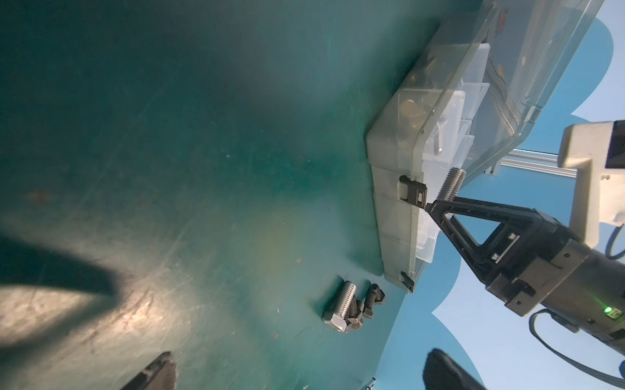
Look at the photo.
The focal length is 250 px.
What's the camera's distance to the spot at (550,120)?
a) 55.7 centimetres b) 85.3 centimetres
a
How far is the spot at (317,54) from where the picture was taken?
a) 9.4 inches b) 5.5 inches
b
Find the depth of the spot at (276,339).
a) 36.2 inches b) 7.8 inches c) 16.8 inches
b
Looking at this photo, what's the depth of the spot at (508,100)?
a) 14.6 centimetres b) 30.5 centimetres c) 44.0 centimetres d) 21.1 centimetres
c
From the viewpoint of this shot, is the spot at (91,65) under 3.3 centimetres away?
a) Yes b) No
b
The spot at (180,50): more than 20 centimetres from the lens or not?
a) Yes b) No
b
